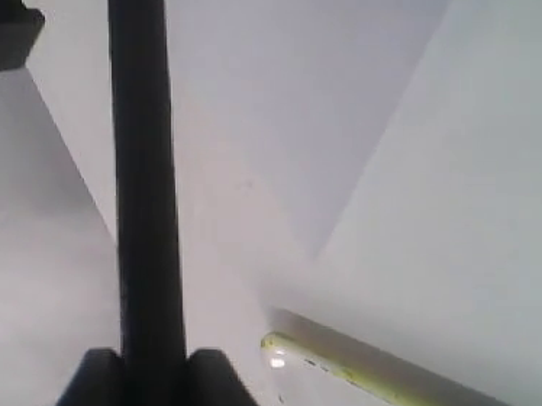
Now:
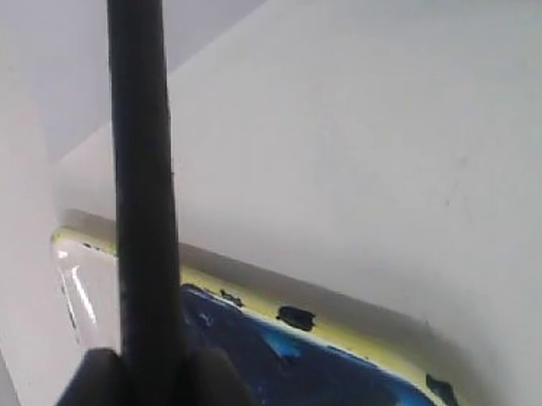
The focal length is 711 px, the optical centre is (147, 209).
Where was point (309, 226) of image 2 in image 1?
out of view
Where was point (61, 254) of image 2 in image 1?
[276, 363]
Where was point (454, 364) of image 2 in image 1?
out of view
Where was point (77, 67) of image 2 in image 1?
[278, 158]
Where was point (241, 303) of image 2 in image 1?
out of view
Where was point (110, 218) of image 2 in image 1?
[330, 326]
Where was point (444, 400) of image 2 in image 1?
out of view
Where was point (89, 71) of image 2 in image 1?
[295, 164]
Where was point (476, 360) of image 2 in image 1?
out of view
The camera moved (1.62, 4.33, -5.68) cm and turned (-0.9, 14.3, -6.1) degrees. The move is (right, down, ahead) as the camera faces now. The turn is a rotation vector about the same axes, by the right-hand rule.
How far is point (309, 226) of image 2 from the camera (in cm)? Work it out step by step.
In image 1: out of view, so can't triangulate
Depth by eye: about 23.2 cm
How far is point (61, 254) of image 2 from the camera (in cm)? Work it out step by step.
In image 1: (276, 363)
Lens distortion: small
Corrected for the turn = (276, 363) rotated by (0.9, -14.3, 6.1) degrees = (81, 353)
Parallax in y = 353 - 254 = 99 px
Pixels from centre = 353 - 209 = 144 px
Depth = (focal length * move down - pixels from centre * move ahead) / parallax = (711 * 4.33 - 144 * (-5.68)) / 99 = (3078.63 - (-817.92)) / 99 = 3896.55 / 99 = 39.4 cm
